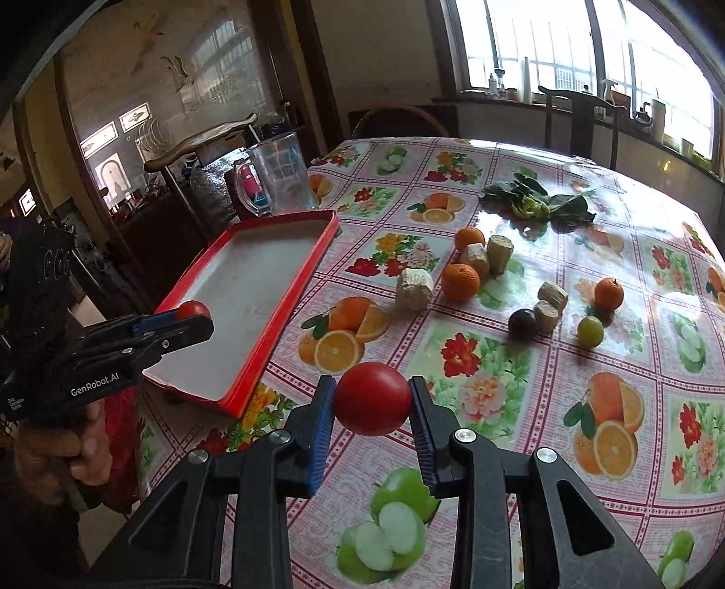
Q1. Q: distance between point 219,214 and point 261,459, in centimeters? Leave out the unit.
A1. 88.3

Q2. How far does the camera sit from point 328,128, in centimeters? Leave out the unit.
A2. 161.2

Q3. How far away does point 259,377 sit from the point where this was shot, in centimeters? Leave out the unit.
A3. 23.8

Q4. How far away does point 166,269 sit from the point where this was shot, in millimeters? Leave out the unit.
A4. 1053

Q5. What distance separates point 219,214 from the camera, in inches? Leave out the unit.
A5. 29.4

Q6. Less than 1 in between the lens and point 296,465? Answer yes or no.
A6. no

